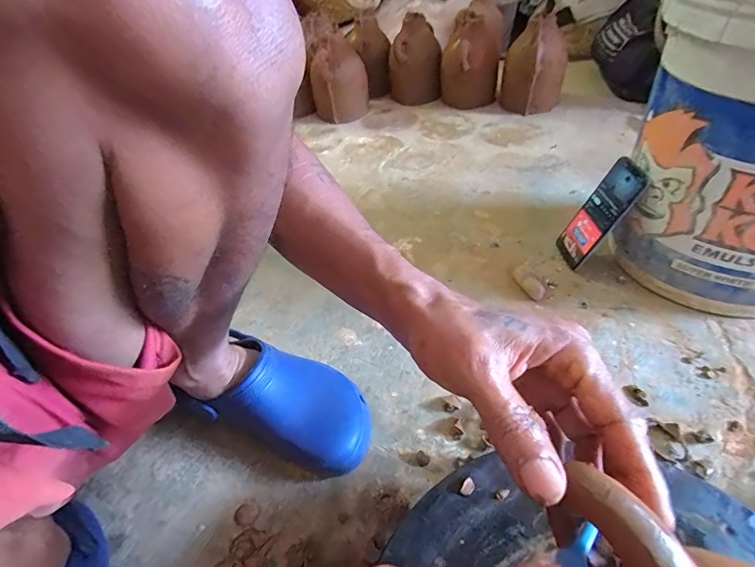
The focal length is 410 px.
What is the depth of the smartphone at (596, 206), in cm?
60.2
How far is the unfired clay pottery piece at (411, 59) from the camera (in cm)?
112.0
